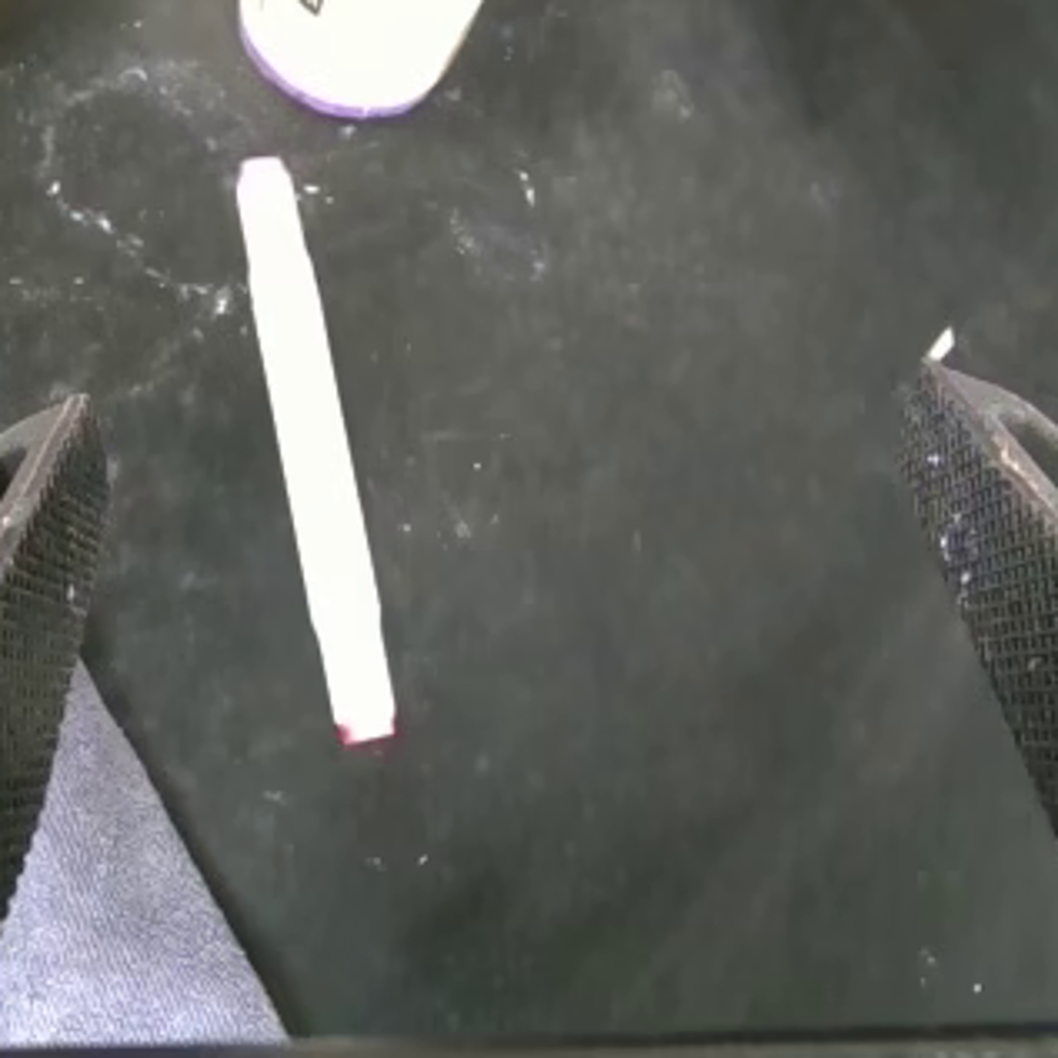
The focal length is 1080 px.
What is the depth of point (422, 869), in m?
0.26
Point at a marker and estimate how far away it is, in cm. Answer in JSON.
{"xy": [312, 455], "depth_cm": 27.1}
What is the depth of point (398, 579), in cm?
27.6
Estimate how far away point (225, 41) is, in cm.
30.7
